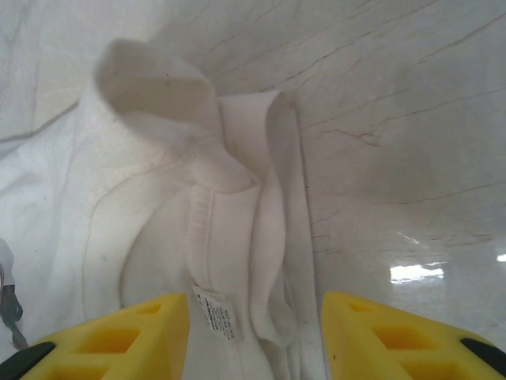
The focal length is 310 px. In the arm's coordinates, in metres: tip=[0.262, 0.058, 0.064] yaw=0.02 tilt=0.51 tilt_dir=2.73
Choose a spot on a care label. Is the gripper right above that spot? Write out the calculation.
Care label: pixel (218, 310)
Spot straight below the gripper: (309, 241)
Offset right in the picture ≈ -0.034 m
Offset up in the picture ≈ -0.030 m
Picture right, in the arm's axes = (cos(yaw), sin(yaw)) = (cos(0.02), sin(0.02)) = (1.000, 0.020)
Picture up, in the arm's axes = (-sin(yaw), cos(yaw)) = (-0.020, 1.000)
Move = offset right × picture right + offset up × picture up = -0.034 × (1.000, 0.020) + (-0.030) × (-0.020, 1.000) = (-0.033, -0.031) m
New position = tip + move = (0.262, 0.058) + (-0.033, -0.031) = (0.229, 0.027) m
Length of the move = √((-0.033)² + (-0.031)²) = 0.045 m
Lined up (within 0.02 m)? 0.045 ≥ 0.02, so no
